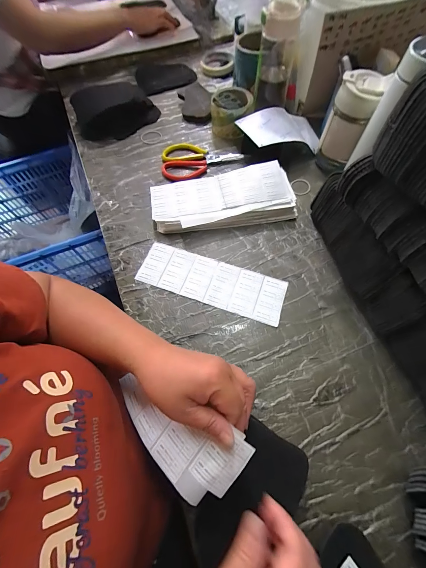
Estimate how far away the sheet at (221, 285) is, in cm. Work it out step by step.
Edges: (144, 260), (283, 305)
True size ≈ 25.3 cm
Size in pixels = √((283 - 144)² + (305 - 260)²) = 146 px
Focal length ≈ 260 px
Distance = focal length · true size / size in pixels = 260 · 25.3 / 146 = 45.1 cm
